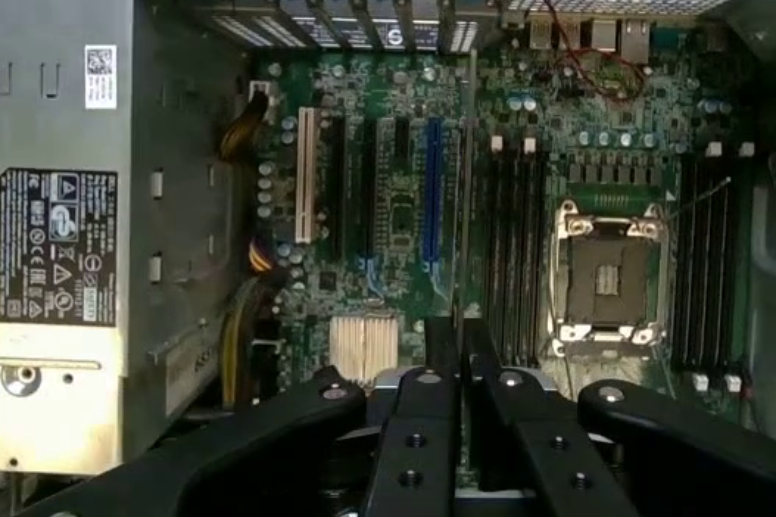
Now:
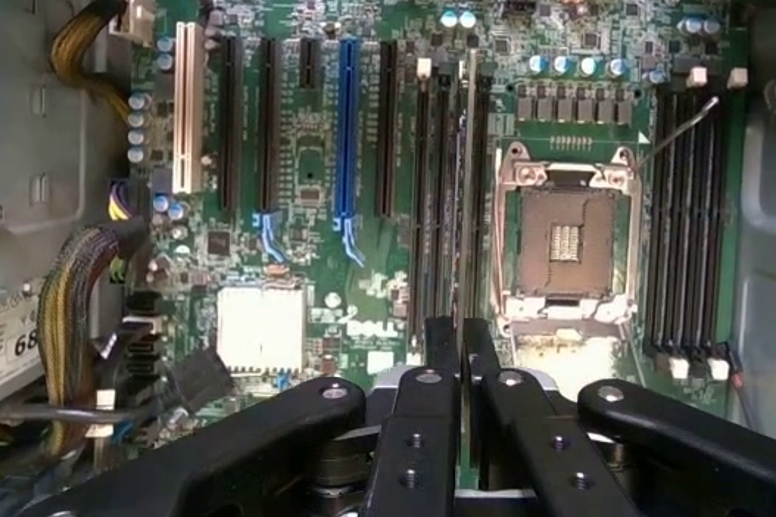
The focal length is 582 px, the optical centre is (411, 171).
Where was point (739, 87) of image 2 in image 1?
[748, 157]
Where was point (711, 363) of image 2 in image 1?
[727, 378]
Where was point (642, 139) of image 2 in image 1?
[669, 196]
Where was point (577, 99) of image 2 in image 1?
[617, 165]
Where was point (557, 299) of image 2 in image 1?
[601, 326]
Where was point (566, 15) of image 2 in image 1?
[607, 98]
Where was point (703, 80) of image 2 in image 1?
[718, 152]
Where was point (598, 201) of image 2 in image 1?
[633, 247]
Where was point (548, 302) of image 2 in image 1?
[594, 328]
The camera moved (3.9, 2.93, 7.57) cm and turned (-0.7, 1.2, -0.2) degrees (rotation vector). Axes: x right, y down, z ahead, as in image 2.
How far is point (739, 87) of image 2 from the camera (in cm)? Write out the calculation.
Match in image 1: (748, 157)
Lens distortion: small
Corrected for the turn = (748, 157) rotated by (0.7, -1.2, 0.2) degrees = (732, 151)
Disparity in y = 151 − 87 = 64 px
Pixels from centre = 151 − 171 = -20 px
Depth = (focal length × move down − pixels from centre × move ahead) ÷ disparity = (582 × 2.93 − (-20) × 7.57) ÷ 64 = (1705.26 − (-151.4)) ÷ 64 = 1856.66 ÷ 64 = 29.0 cm
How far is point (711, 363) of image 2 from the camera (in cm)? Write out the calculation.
Match in image 1: (727, 378)
Lens distortion: small
Corrected for the turn = (727, 378) rotated by (0.7, -1.2, 0.2) degrees = (709, 369)
Disparity in y = 369 − 363 = 6 px, too small to triangulate
Depth by eye ≈ 29.2 cm
